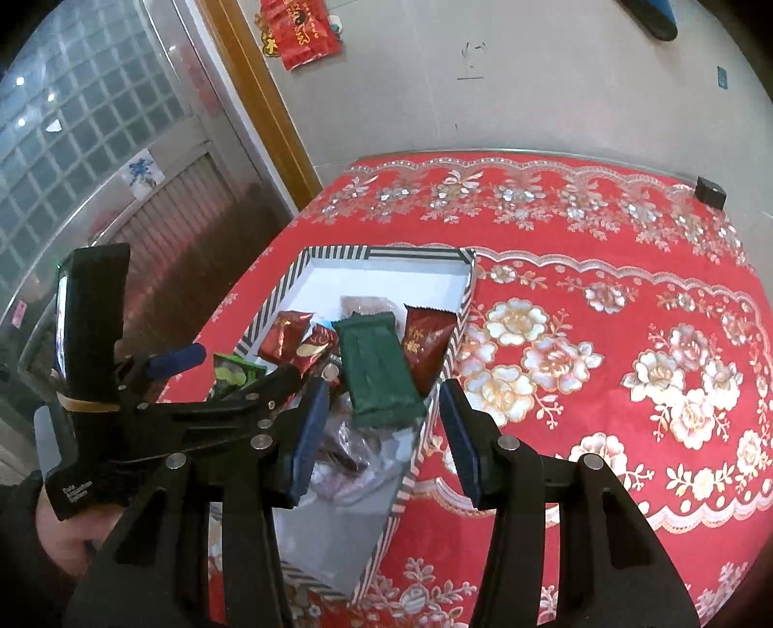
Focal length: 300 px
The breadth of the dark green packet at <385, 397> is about 4.6 centimeters.
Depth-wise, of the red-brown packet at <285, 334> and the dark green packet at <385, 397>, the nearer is the dark green packet.
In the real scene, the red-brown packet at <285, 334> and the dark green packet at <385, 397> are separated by 15.2 centimeters, point to point.
